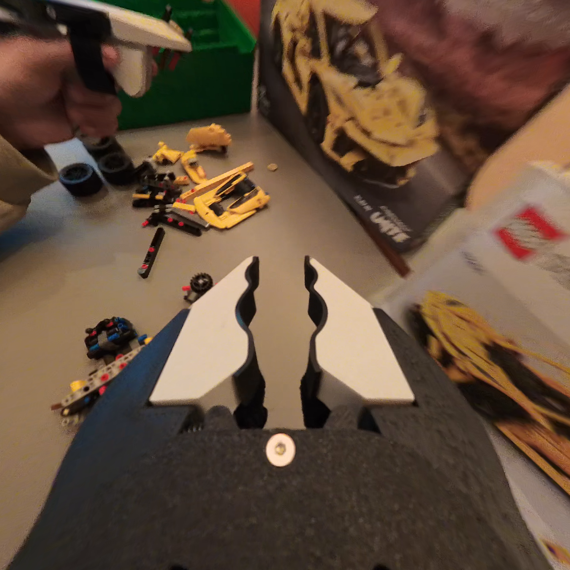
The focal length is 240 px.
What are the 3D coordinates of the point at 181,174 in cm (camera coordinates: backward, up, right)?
(-36.6, 16.9, -15.8)

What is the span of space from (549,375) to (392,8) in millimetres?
317

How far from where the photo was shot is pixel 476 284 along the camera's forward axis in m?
0.17

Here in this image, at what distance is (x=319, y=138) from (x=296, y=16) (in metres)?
0.14

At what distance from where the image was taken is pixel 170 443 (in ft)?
0.17

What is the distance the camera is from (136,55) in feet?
0.72

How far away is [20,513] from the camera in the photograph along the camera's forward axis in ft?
0.61

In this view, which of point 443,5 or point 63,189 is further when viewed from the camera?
point 63,189

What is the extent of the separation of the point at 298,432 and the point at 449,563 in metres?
0.03

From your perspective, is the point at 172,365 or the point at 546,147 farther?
the point at 546,147

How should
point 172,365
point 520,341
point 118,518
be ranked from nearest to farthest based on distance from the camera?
1. point 118,518
2. point 172,365
3. point 520,341

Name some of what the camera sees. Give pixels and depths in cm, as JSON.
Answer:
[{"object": "green bin", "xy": [200, 77], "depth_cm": 37.3}, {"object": "black gear", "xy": [201, 282], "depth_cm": 22.6}, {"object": "small black assembly", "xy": [109, 336], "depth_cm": 22.4}, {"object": "box", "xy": [370, 108], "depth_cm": 26.9}, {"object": "instruction booklet", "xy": [493, 308], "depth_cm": 16.6}]

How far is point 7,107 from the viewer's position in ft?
0.71

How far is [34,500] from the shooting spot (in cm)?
18.9

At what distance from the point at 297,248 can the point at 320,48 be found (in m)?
0.24

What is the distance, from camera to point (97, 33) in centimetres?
19.8

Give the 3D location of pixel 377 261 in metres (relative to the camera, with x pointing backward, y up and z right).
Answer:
(-0.322, 0.031, 0.124)

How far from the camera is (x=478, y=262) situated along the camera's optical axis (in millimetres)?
165
